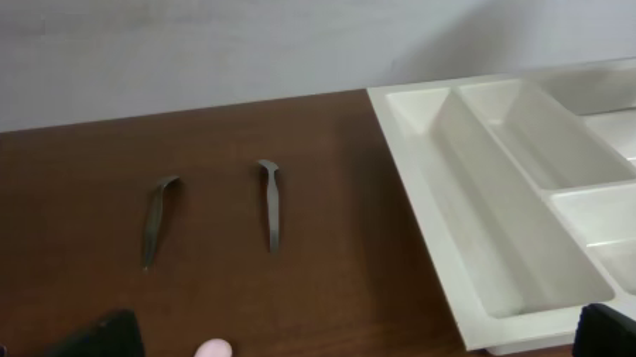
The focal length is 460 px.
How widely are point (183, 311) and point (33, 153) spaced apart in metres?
0.35

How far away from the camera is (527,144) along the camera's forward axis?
45.5 cm

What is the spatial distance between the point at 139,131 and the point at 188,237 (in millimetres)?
235

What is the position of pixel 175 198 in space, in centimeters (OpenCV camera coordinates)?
(-13.3, 1.8, 44.9)

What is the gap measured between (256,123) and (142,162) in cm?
13.4

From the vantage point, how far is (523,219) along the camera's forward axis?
33.1 cm

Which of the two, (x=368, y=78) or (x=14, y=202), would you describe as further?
(x=368, y=78)

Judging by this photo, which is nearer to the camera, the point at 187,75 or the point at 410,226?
the point at 410,226

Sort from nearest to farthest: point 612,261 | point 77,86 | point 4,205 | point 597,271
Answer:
point 597,271, point 612,261, point 4,205, point 77,86

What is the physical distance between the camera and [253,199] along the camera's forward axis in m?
0.43

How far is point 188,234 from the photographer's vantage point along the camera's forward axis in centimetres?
39.9

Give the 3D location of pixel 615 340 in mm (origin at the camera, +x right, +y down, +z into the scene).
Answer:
(53, 29, 77)

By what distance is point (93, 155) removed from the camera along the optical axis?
540 mm

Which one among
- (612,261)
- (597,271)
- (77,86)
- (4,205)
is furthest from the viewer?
(77,86)

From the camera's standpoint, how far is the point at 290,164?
0.47 m

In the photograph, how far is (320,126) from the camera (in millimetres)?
539

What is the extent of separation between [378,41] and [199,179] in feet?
0.95

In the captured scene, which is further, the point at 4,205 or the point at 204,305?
the point at 4,205

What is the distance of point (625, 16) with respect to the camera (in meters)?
0.59

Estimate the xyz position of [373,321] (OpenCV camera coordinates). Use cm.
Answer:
(3.7, 9.4, 30.1)

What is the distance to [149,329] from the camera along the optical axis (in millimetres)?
320

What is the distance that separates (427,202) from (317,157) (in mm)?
184

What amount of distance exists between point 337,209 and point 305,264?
0.07 m
